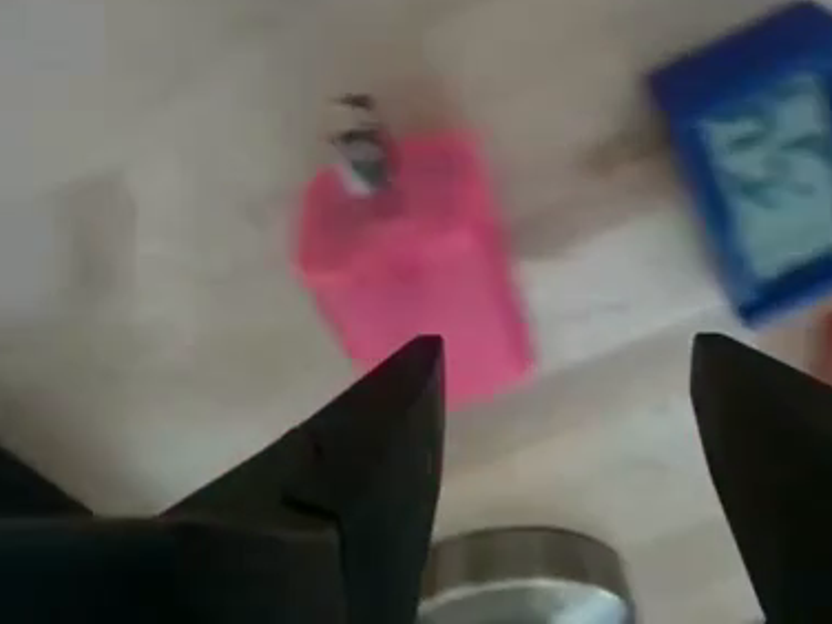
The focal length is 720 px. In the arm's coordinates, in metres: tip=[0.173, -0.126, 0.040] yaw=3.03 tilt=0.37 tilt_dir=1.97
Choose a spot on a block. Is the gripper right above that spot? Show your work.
Block: at (417, 260)
Where the gripper would land: (502, 171)
Error right in the picture ≈ -0.021 m
Error up in the picture ≈ 0.004 m
Picture right, in the arm's axes = (cos(yaw), sin(yaw)) = (cos(3.03), sin(3.03)) = (-0.994, 0.111)
Picture up, in the arm's axes = (-sin(yaw), cos(yaw)) = (-0.111, -0.994)
Move = error right × picture right + error up × picture up = -0.021 × (-0.994, 0.111) + 0.004 × (-0.111, -0.994) = (0.020, -0.006) m
Goal = tip + move = (0.173, -0.126) + (0.020, -0.006) = (0.193, -0.132) m
Distance to move = √(0.020² + (-0.006)²) = 0.021 m
Lined up (within 0.02 m)? 0.021 ≥ 0.02, so no
